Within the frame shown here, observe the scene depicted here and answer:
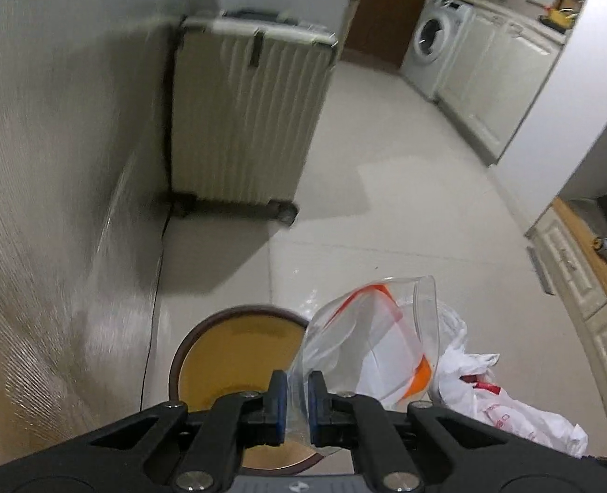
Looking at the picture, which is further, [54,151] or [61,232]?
[61,232]

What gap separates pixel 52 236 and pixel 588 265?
5.093 feet

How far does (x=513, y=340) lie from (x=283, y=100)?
97.0cm

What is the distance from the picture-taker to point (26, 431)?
0.568ft

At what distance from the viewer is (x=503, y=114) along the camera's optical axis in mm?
1586

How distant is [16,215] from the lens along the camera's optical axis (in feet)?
0.592

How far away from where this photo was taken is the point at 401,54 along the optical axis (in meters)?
2.734

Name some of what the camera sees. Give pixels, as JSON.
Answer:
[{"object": "clear orange-striped bag", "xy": [373, 334]}]

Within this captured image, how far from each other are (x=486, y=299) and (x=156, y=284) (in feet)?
3.258

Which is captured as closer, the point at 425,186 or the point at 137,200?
the point at 137,200

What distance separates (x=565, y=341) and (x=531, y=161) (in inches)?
33.50

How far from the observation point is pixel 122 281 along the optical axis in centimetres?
48.3

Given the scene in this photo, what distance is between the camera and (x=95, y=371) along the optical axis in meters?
0.352

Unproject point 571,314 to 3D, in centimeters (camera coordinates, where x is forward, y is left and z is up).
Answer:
(110.0, -109.5, -22.7)

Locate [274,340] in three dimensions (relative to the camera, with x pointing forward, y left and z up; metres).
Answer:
(0.555, 0.047, -0.152)

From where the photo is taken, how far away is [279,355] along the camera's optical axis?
0.577m

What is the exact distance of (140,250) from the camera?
601 mm

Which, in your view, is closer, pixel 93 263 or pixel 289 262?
pixel 93 263
